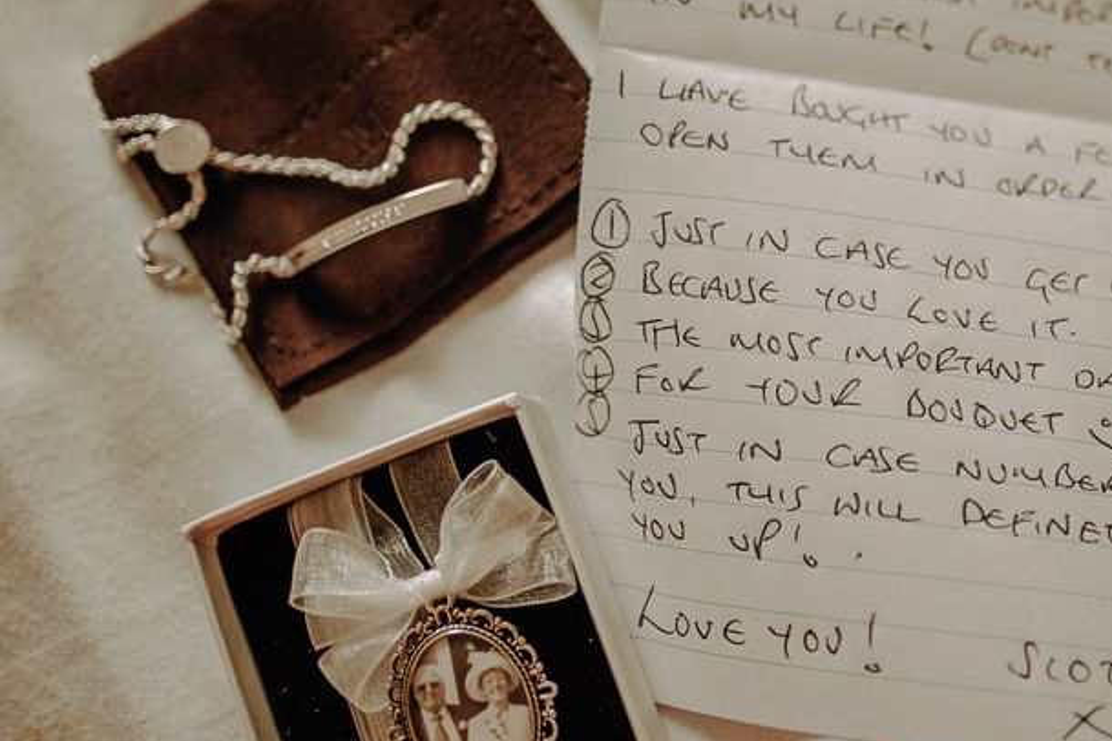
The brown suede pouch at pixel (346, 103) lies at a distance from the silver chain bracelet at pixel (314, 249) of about 30 millimetres.
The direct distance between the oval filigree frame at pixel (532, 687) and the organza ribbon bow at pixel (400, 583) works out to 28 millimetres.
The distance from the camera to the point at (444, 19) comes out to 313 millimetres.
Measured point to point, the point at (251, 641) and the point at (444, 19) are 117 millimetres apart.
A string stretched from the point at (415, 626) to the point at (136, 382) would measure 72 millimetres.
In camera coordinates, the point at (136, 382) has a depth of 308 millimetres.
